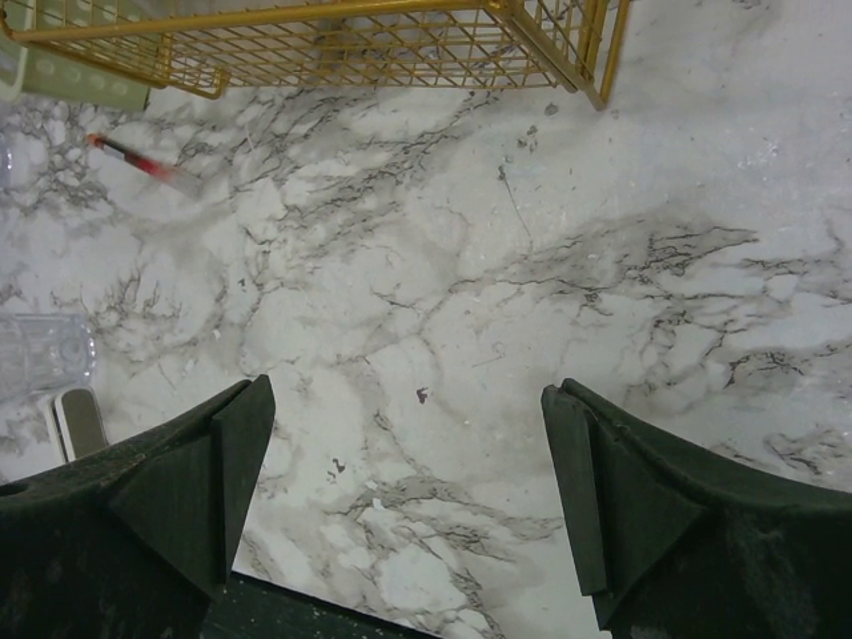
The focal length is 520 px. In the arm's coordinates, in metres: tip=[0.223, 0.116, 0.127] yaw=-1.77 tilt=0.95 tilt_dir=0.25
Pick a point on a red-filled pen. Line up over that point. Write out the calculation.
Red-filled pen: pixel (173, 176)
Spot straight below the gripper: (546, 351)
Offset right in the image ≈ -0.264 m
Offset up in the image ≈ 0.116 m
Image right, in the arm's axes = (cos(yaw), sin(yaw)) = (cos(-1.77), sin(-1.77)) = (-0.198, -0.980)
Image up, in the arm's axes = (-sin(yaw), cos(yaw)) = (0.980, -0.198)
Move = offset right · image right + offset up · image up = -0.264 · (-0.198, -0.980) + 0.116 · (0.980, -0.198) = (0.166, 0.236) m
Target = tip + move = (0.223, 0.116) + (0.166, 0.236) = (0.389, 0.352) m
Distance to move = √(0.166² + 0.236²) = 0.289 m
Lined up already (within 0.02 m)? 0.289 ≥ 0.02, so no
